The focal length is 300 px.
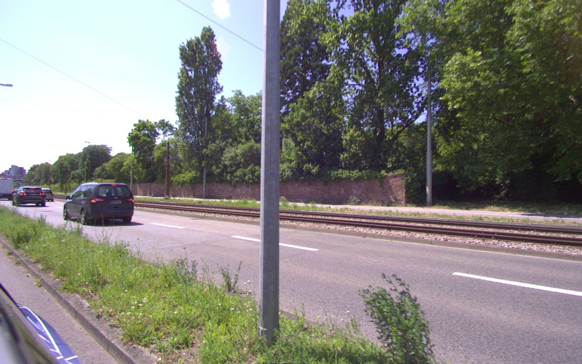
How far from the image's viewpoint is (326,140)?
29.6 meters

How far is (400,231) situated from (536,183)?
18040 mm

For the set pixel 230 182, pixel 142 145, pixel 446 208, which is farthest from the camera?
pixel 142 145

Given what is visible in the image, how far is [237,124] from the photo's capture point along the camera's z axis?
48764 millimetres

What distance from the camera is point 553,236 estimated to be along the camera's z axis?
9655mm

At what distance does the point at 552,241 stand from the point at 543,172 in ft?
54.4

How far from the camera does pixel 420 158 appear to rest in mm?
25275

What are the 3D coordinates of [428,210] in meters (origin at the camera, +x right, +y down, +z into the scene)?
(9.26, 1.88, 19.77)

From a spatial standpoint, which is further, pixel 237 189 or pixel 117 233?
pixel 237 189

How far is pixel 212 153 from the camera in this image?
37.2 meters

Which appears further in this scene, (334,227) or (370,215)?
(370,215)

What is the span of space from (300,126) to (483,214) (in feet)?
51.1

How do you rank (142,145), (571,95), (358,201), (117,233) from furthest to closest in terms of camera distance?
1. (142,145)
2. (358,201)
3. (571,95)
4. (117,233)

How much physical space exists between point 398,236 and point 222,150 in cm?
3057

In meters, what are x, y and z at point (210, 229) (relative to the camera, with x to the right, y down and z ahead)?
(-3.11, 1.93, 12.33)

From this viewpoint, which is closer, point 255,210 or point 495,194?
point 255,210

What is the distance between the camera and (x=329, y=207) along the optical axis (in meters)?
23.9

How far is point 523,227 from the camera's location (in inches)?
468

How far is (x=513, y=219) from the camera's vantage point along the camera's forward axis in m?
13.3

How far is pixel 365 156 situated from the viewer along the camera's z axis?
24607mm

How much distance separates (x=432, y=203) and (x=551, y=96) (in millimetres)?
8874

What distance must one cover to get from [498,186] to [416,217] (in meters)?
19.6

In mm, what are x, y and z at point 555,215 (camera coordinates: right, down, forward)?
(13826, 1743, 15563)
